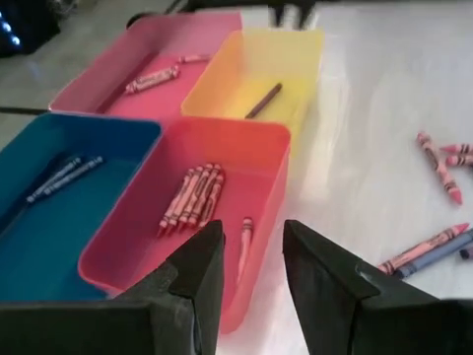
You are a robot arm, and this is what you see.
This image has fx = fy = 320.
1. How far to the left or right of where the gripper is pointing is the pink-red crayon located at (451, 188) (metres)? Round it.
0.20 m right
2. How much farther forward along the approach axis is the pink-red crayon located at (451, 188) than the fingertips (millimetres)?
Roughly 171 mm
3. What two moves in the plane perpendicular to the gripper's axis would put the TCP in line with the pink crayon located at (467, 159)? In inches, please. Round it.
9 in right, then 1 in down
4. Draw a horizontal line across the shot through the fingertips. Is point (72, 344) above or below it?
Below
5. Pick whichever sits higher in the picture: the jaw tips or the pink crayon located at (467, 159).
The pink crayon located at (467, 159)
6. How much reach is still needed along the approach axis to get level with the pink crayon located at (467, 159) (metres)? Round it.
Roughly 0.20 m
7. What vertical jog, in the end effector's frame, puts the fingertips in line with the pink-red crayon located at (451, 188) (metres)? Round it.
0.05 m down
